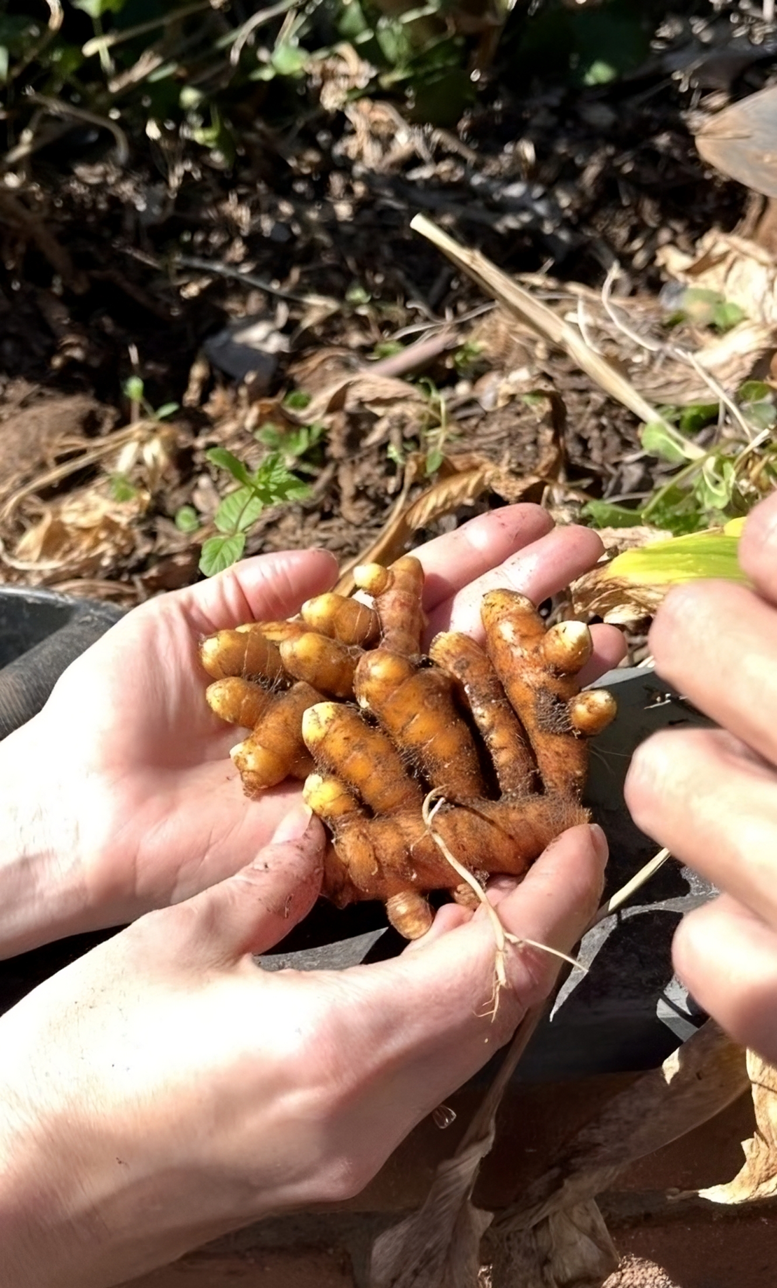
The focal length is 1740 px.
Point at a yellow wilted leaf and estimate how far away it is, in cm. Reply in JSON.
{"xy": [656, 573], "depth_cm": 55.5}
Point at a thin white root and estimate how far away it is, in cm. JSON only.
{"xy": [489, 908], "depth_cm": 44.9}
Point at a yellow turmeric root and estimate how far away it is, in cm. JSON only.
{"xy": [414, 733], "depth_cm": 51.3}
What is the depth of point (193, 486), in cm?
81.9
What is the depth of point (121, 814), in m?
0.531
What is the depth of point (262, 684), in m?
0.545
